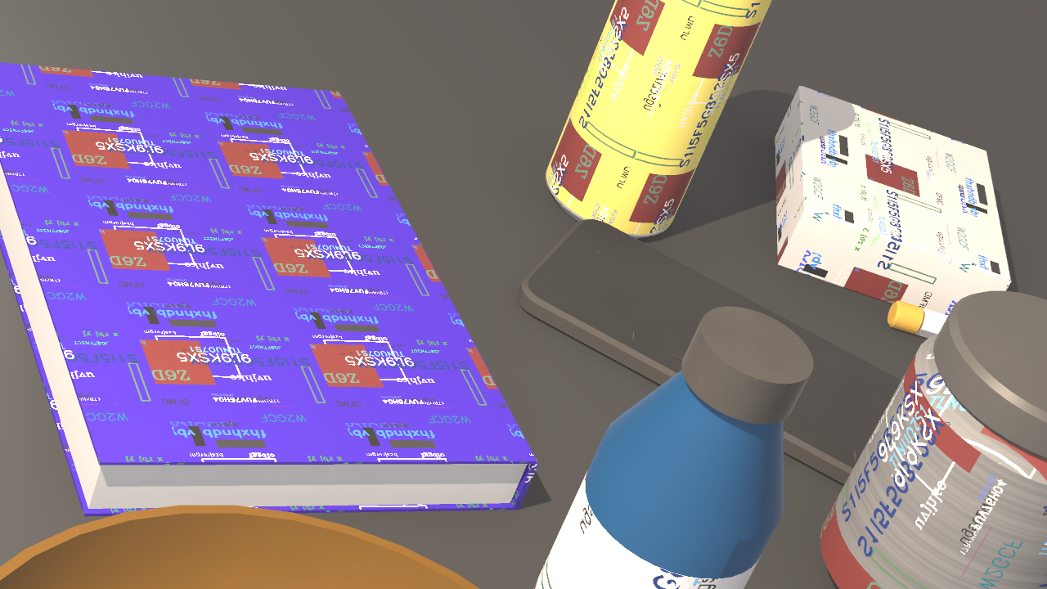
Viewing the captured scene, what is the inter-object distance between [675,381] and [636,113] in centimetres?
27.1

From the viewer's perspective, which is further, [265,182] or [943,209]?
[943,209]

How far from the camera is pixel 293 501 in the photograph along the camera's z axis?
645mm

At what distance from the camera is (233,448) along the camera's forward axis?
0.627 metres

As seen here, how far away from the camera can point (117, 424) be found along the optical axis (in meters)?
0.619

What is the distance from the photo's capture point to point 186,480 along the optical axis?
62.3 centimetres

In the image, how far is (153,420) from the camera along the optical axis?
626 mm

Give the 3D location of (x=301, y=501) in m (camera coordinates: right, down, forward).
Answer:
(-0.066, 0.061, 0.646)

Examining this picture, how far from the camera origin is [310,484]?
64.3 cm

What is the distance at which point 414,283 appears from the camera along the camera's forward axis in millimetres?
726

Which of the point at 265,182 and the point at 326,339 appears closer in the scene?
the point at 326,339

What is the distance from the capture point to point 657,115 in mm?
801

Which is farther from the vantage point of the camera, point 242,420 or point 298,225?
point 298,225

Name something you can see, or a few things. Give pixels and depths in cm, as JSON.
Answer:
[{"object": "bottle", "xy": [689, 468], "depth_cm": 53.7}]

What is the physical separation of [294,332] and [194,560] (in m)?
0.135

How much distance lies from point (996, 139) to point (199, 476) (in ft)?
1.719

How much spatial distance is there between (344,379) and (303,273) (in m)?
0.053

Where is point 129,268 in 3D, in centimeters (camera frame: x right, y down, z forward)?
(-12.3, -0.8, 68.0)
